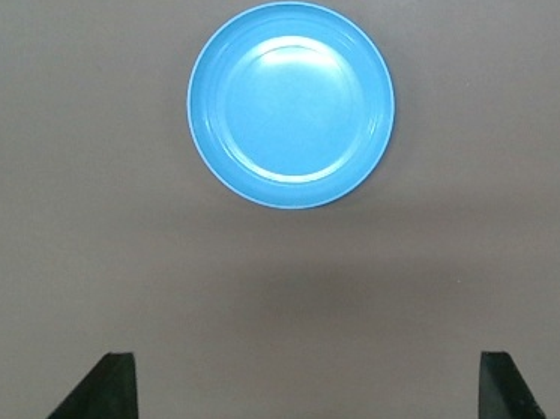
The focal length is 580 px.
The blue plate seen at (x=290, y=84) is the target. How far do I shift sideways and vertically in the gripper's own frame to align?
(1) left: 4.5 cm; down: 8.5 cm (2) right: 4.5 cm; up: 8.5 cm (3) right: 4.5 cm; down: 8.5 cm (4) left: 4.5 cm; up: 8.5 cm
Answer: 4
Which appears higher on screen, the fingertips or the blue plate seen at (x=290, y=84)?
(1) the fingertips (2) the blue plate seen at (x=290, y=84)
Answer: 2
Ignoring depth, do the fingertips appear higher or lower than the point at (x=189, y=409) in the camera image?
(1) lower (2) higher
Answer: 2
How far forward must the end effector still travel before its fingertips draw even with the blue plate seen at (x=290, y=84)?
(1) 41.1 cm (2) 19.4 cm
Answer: 1
